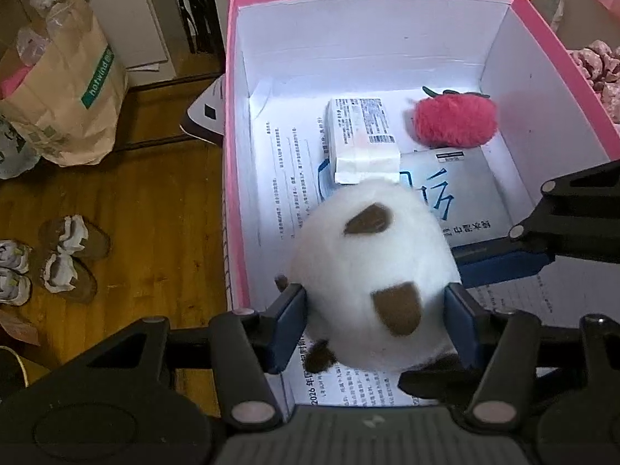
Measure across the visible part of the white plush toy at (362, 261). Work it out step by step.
Real size ≈ 7.7 cm
Opposite edges: (339, 190), (399, 371)
Apparent size = √((399 - 339)² + (371 - 190)²) = 191 px
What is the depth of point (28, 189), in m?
0.929
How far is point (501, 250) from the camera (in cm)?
17.2
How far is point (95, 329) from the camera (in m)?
0.791
